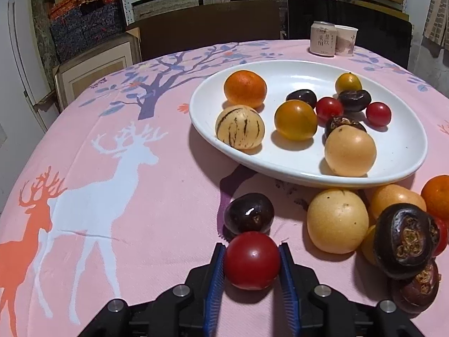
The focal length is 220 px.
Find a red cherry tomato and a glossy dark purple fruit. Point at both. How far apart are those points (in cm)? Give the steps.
Red cherry tomato: at (253, 262), depth ≈ 10.3 cm
Glossy dark purple fruit: at (250, 213), depth ≈ 13.0 cm
Offset in the image plane ≈ 2.2 cm
Depth offset = 13.0 - 10.3 = 2.7 cm
Distance = sqrt(offset in the image plane^2 + depth offset^2) = sqrt(2.2^2 + 2.7^2) = 3.5 cm
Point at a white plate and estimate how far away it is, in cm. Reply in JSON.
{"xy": [300, 163], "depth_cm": 17.8}
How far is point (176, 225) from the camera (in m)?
0.153
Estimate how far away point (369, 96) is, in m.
0.207
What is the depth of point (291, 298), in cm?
8.0
